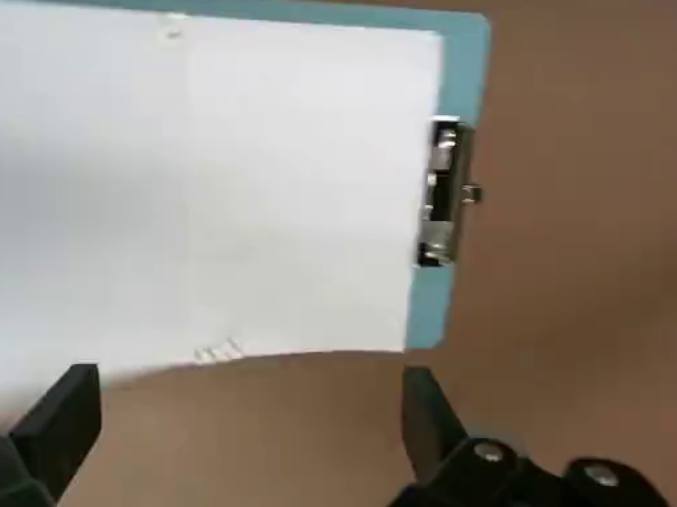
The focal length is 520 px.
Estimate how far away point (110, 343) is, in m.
0.334
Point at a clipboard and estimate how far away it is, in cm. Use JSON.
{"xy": [459, 68], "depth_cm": 30.7}
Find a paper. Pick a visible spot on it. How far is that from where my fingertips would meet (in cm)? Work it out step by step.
Where the fingertips would meet: pixel (254, 373), depth ≈ 15.6 cm
Paper: pixel (149, 187), depth ≈ 30.9 cm
Ahead = object depth - fingertip depth = 30.9 - 15.6 = 15.3 cm
Right of the fingertips ≈ -7.2 cm
Down from the fingertips ≈ -6.3 cm
Total distance = sqrt(ahead^2 + right^2 + down^2) = sqrt(15.3^2 + (-7.2)^2 + (-6.3)^2) = 18.0 cm
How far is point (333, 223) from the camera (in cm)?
32.4
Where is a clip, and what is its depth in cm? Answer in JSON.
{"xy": [441, 193], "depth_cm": 32.1}
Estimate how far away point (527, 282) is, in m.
0.350
